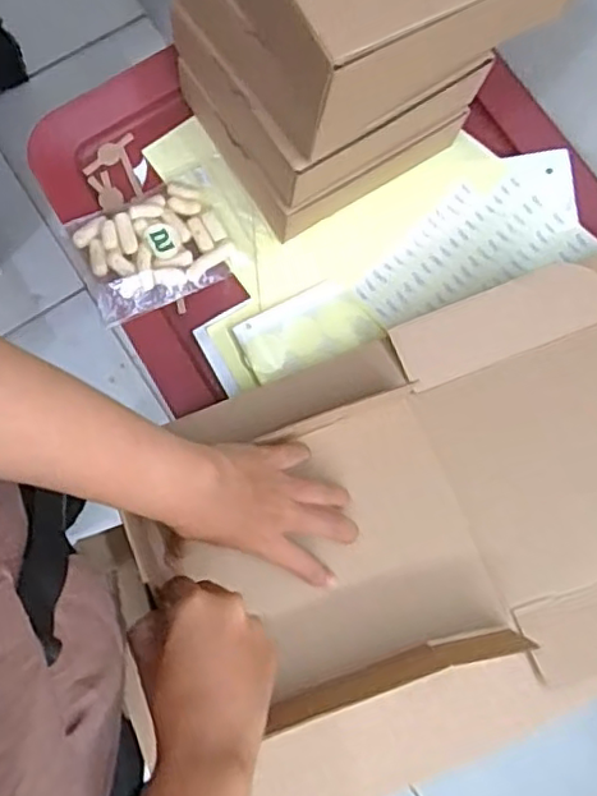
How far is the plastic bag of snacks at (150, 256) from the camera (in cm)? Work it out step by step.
Endpoints: (105, 171), (164, 307)
True size ≈ 11.3 cm
Size in the image = √((164 − 105)² + (307 − 171)²) = 148 px
Focal length ≈ 730 px
Distance from the camera = focal length × true size ÷ size in the image = 730 × 11.3 ÷ 148 = 55.7 cm
